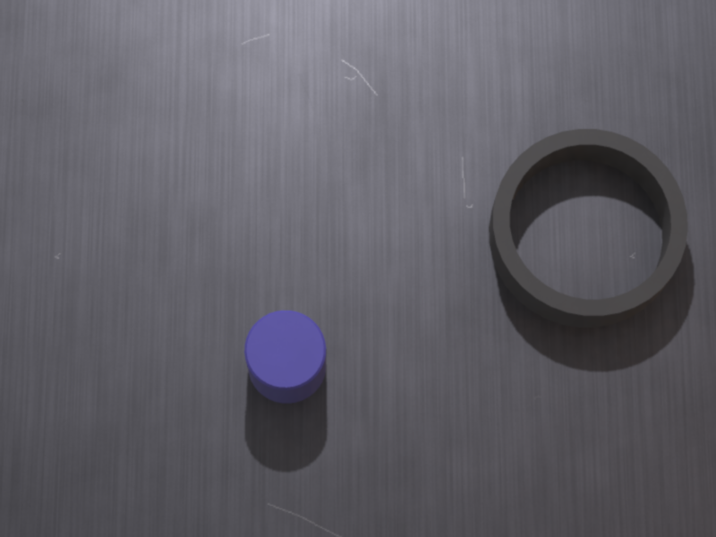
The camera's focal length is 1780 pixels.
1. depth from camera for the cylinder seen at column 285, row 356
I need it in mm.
About 806 millimetres from the camera.
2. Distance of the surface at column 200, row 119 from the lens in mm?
I'd estimate 871 millimetres.
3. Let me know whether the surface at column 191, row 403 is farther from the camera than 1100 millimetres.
nope
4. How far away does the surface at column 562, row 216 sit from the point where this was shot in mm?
That's 860 millimetres.
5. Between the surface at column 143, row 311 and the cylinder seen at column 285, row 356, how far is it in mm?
82 millimetres or so.
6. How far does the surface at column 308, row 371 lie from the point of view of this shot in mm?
Roughly 804 millimetres from the viewpoint.
